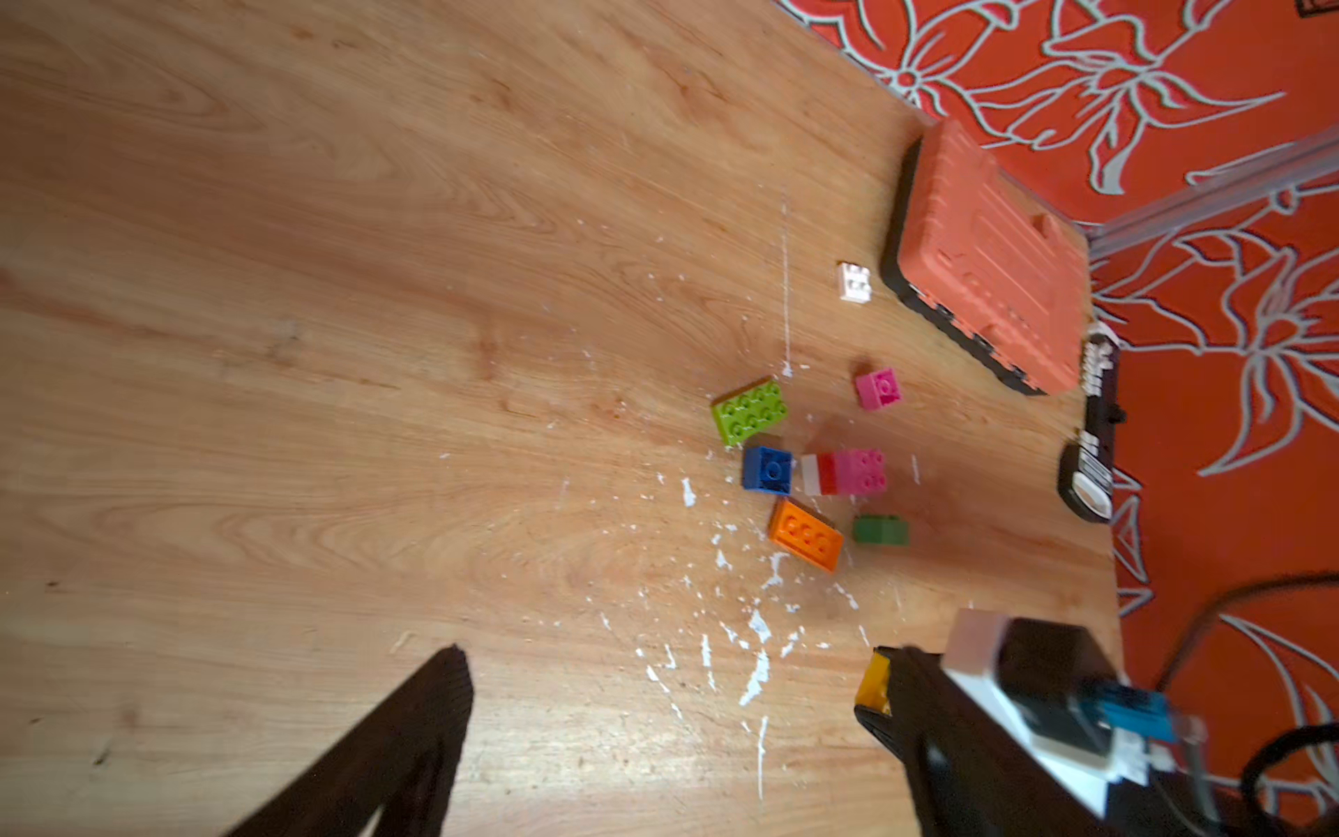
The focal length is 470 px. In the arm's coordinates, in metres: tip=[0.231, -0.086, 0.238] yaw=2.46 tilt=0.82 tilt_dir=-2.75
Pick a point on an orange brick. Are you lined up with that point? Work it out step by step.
Orange brick: at (797, 530)
Where the gripper would land if it went straight down: (514, 570)
Offset right in the image ≈ 0.212 m
Offset up in the image ≈ 0.021 m
Image right, in the arm's axes = (cos(yaw), sin(yaw)) = (cos(2.46), sin(2.46)) = (-0.777, 0.630)
Image up, in the arm's axes = (-sin(yaw), cos(yaw)) = (-0.630, -0.777)
Move = offset right * image right + offset up * image up = 0.212 * (-0.777, 0.630) + 0.021 * (-0.630, -0.777) = (-0.178, 0.117) m
Target = tip + move = (0.231, -0.086) + (-0.178, 0.117) = (0.053, 0.031) m
Length of the move = sqrt((-0.178)^2 + 0.117^2) = 0.213 m
Lined up (within 0.02 m)? 0.213 >= 0.02, so no
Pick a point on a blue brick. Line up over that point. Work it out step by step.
Blue brick: at (764, 460)
Where the gripper would land if it went straight down: (514, 570)
Offset right in the image ≈ 0.179 m
Offset up in the image ≈ 0.071 m
Image right, in the arm's axes = (cos(yaw), sin(yaw)) = (cos(2.46), sin(2.46)) = (-0.777, 0.630)
Image up, in the arm's axes = (-sin(yaw), cos(yaw)) = (-0.630, -0.777)
Move = offset right * image right + offset up * image up = 0.179 * (-0.777, 0.630) + 0.071 * (-0.630, -0.777) = (-0.184, 0.058) m
Target = tip + move = (0.231, -0.086) + (-0.184, 0.058) = (0.047, -0.028) m
Length of the move = sqrt((-0.184)^2 + 0.058^2) = 0.193 m
Already lined up (within 0.02 m)? 0.193 >= 0.02, so no
